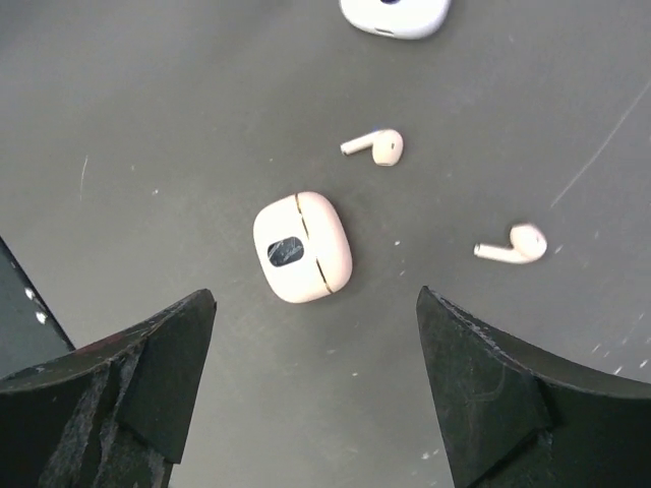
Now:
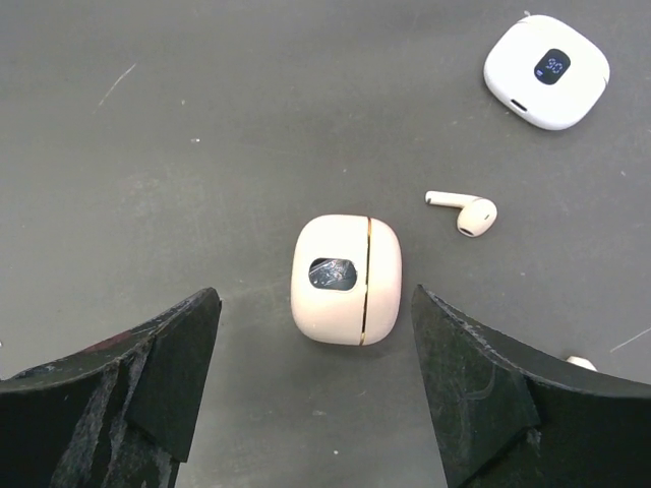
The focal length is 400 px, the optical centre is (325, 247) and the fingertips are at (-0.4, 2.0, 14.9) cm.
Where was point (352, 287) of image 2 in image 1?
[303, 254]
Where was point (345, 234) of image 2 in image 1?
[282, 217]
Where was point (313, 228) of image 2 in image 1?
[259, 221]
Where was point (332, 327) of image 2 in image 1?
[302, 290]
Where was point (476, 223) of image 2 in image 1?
[387, 154]
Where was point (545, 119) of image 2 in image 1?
[413, 30]
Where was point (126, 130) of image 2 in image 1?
[107, 209]
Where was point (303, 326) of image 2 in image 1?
[283, 296]
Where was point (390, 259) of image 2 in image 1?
[324, 222]
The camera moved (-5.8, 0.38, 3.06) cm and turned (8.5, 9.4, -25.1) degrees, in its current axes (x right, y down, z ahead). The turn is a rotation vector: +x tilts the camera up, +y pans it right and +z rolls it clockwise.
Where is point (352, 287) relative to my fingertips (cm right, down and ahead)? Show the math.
In image 1: (303, 254)
Lens distortion: small
Corrected for the turn = (303, 254) rotated by (-8.5, -9.4, 25.1) degrees = (223, 288)
Disparity in x = 223 - 352 = -129 px
Pixels from centre = 223 - 325 = -102 px
Depth = (focal length * move right - pixels from centre * move ahead) / disparity = (400 * (-5.8) - (-102) * 3.06) / (-129) = (-2320 - (-312.12)) / (-129) = -2007.88 / (-129) = 15.6 cm
Right of the camera = (x - centre x) * depth / focal length = (352 - 325) * 15.6 / 400 = 1.1 cm
Down from the camera = (y - centre y) * depth / focal length = (287 - 247) * 15.6 / 400 = 1.6 cm
Offset = (right, down, depth) - fingertips = (1.1, 1.6, 15.6) - (-0.4, 2.0, 14.9) = (1.5, -0.4, 0.7) cm
Is that point where the fingertips would close? maybe
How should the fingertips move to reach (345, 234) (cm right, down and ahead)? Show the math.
In image 1: (282, 217)
Lens distortion: small
Corrected for the turn = (282, 217) rotated by (-8.5, -9.4, 25.1) degrees = (221, 244)
Disparity in x = 221 - 345 = -124 px
Pixels from centre = 221 - 325 = -104 px
Depth = (focal length * move right - pixels from centre * move ahead) / disparity = (400 * (-5.8) - (-104) * 3.06) / (-124) = (-2320 - (-318.24)) / (-124) = -2001.76 / (-124) = 16.1 cm
Right of the camera = (x - centre x) * depth / focal length = (345 - 325) * 16.1 / 400 = 0.8 cm
Down from the camera = (y - centre y) * depth / focal length = (234 - 247) * 16.1 / 400 = -0.5 cm
Offset = (right, down, depth) - fingertips = (0.8, -0.5, 16.1) - (-0.4, 2.0, 14.9) = (1.2, -2.5, 1.2) cm
Is that point where the fingertips would close? no
